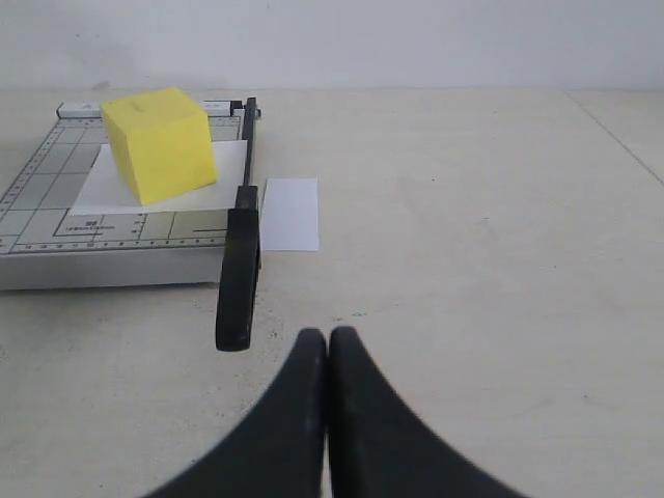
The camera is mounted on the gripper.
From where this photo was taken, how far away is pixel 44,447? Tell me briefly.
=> It's about 276 millimetres away.
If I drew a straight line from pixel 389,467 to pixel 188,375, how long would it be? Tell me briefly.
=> 272 millimetres or so.
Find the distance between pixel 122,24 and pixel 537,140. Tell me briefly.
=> 493 millimetres
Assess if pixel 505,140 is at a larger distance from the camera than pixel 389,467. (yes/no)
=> yes
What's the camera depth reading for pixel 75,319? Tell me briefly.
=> Looks like 347 millimetres.
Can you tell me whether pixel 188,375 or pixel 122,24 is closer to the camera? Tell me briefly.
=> Pixel 188,375.
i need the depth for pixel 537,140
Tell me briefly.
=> Around 563 millimetres.
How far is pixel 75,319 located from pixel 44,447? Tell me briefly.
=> Close to 93 millimetres.
